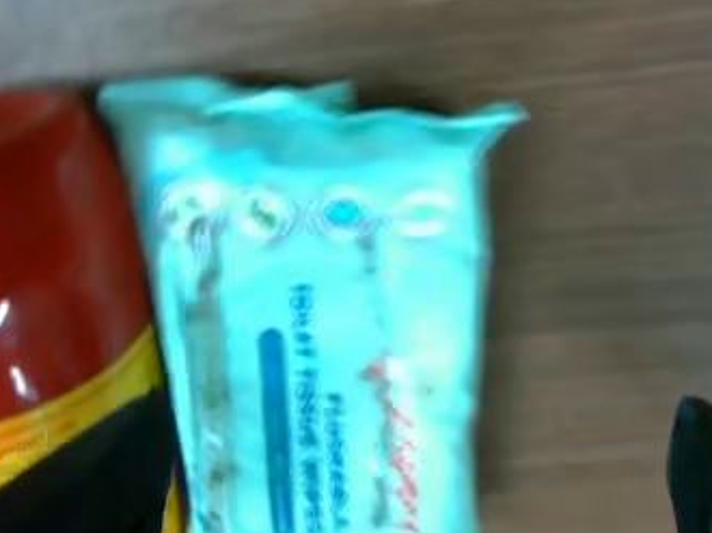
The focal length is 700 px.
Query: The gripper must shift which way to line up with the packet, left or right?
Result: left
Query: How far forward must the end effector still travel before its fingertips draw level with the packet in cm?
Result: 4.8cm
